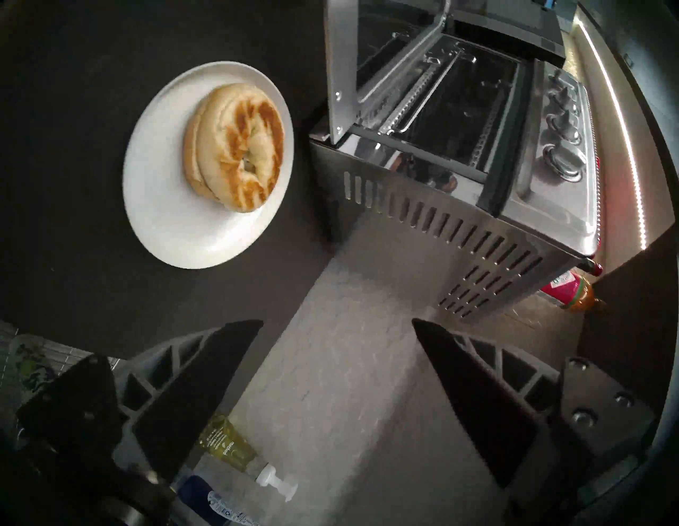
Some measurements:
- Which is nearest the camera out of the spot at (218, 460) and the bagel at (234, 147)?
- the bagel at (234, 147)
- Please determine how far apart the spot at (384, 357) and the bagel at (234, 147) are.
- 487 mm
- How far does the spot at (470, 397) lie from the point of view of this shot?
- 75 mm
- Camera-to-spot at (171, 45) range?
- 141 mm
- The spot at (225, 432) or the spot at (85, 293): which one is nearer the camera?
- the spot at (85, 293)
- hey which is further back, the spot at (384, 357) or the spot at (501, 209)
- the spot at (384, 357)
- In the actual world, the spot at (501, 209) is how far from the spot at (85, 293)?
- 359 mm
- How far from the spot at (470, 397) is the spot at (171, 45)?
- 250 mm
